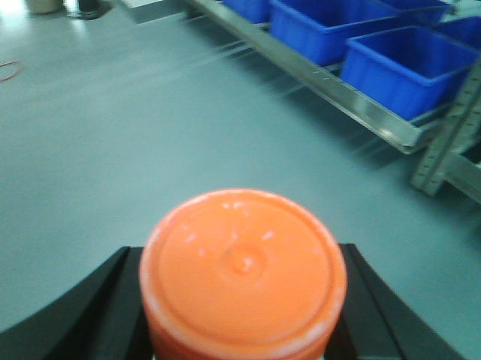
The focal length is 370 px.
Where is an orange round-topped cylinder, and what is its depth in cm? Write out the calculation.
Position in the image: (242, 262)
Endpoints: (139, 274), (346, 274)
Apparent size = 346 − 139 = 207 px
Physical size ≈ 4.8 cm
Distance from the camera = focal length × physical size ÷ apparent size = 370 × 4.8 ÷ 207 = 8.6 cm
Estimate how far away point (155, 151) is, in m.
1.629
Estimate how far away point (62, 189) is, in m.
1.462
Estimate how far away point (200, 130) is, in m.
1.744
